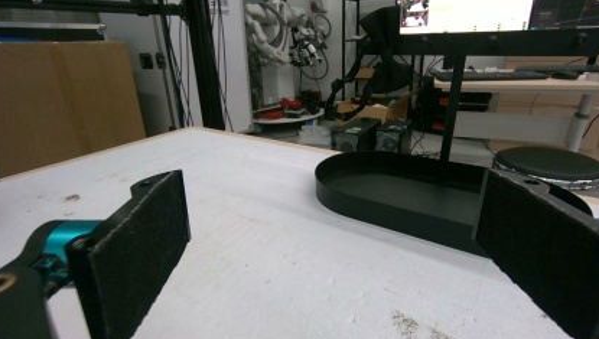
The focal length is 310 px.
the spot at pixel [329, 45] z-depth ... 333 centimeters
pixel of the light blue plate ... light blue plate not visible
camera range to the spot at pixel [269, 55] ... 280 centimeters
